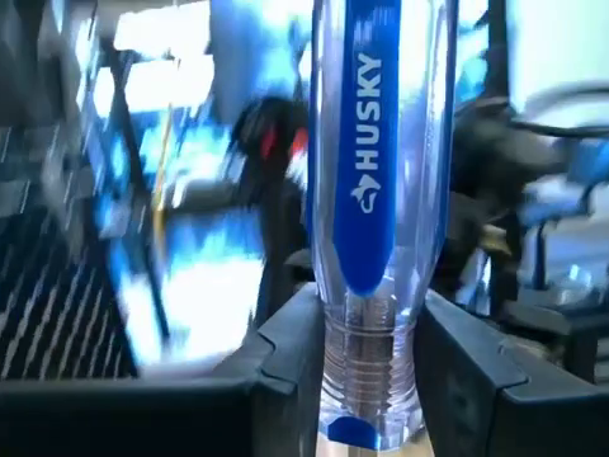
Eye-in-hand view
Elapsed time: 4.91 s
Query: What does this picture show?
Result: A dark gripper is holding a clear and blue Husky tool handle in front of a blurred indoor background.
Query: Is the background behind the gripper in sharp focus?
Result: No, it's blurry.
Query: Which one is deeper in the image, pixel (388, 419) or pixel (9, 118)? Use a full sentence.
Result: Ranking pixel (9, 118) and pixel (388, 419) by depth, the farther comes out as pixel (9, 118).
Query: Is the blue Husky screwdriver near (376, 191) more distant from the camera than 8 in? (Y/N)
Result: N.
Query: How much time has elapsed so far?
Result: The elapsed time is 4.91 seconds.
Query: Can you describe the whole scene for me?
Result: A clear plastic handle with a blue Husky label stands upright between two dark gripper fingers. Behind it is a blurry, cluttered space with dark shapes, some cables and bright bluish-white areas.
